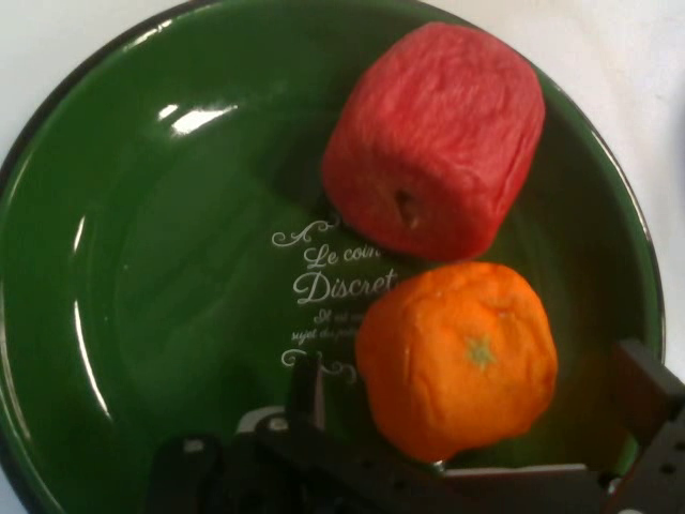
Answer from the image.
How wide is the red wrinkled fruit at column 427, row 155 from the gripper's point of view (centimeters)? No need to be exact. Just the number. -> 6
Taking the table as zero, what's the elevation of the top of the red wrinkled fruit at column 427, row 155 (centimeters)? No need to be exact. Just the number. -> 6
